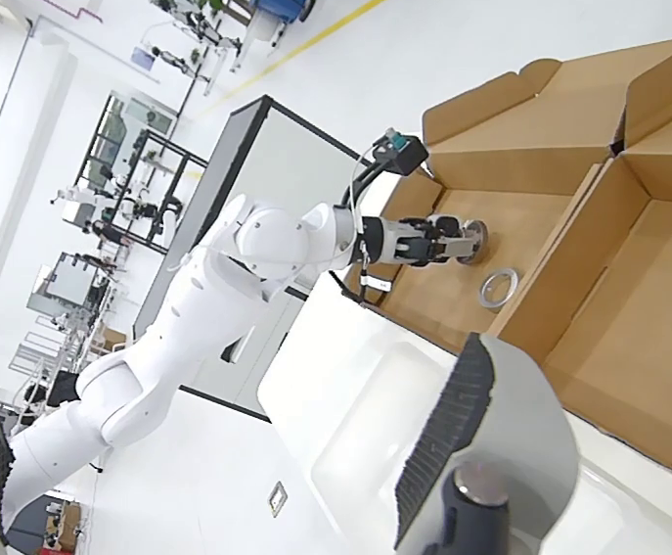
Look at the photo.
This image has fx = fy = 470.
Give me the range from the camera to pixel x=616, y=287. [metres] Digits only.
0.487
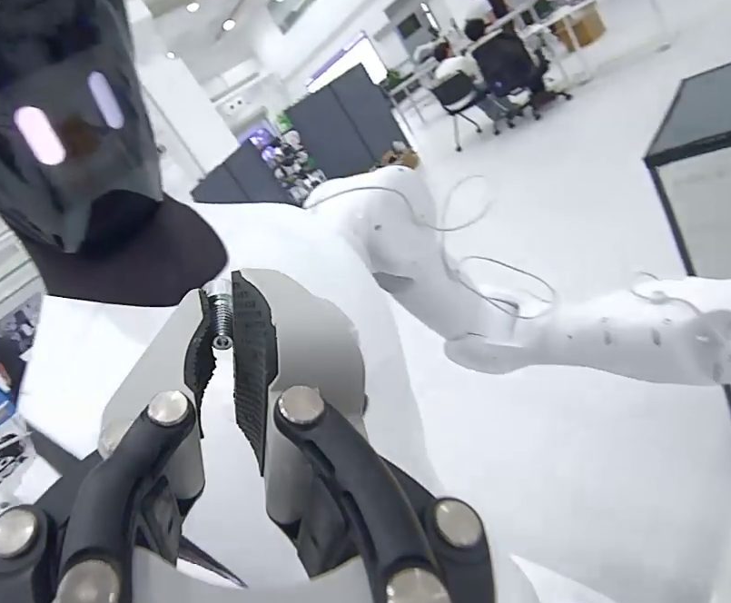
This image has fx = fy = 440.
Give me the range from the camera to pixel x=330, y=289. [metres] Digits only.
0.332
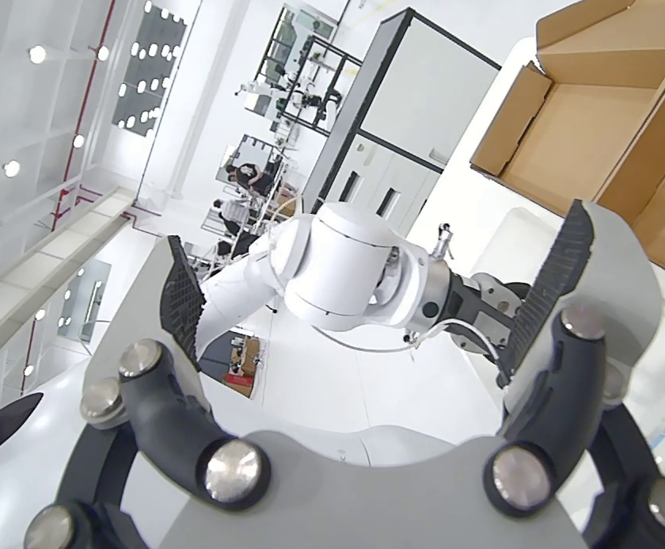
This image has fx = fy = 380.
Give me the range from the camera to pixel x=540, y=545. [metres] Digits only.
0.051
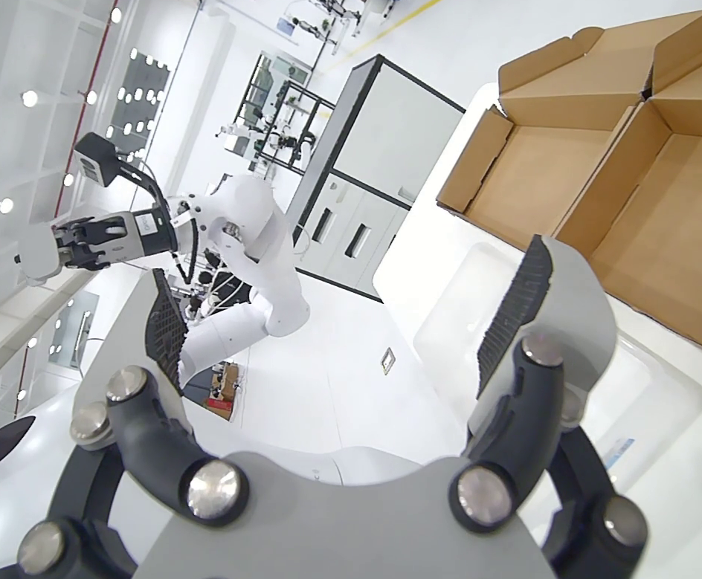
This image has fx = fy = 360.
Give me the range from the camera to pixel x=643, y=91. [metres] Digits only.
0.378
